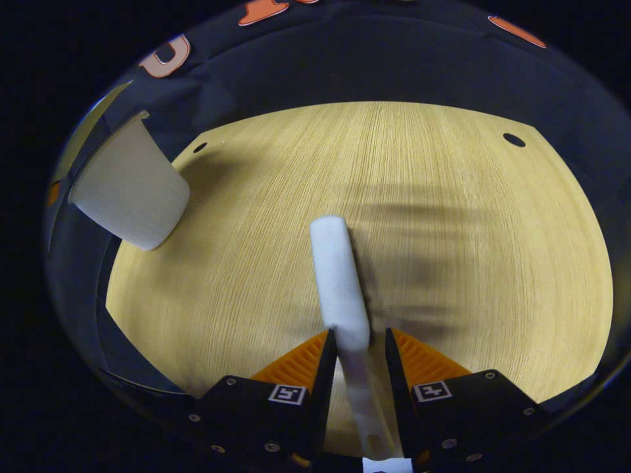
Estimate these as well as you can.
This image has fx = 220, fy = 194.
> Compute the depth of the surface at [184, 305] in camera coordinates. In mm, please. Roughly is fine.
234 mm
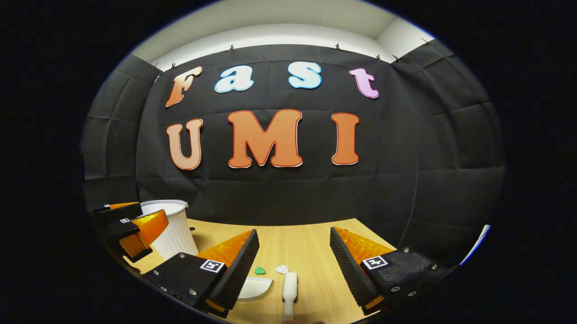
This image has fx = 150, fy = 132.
> Compute the depth of the surface at [300, 168] in camera coordinates. In mm, please. Roughly is fine.
645 mm
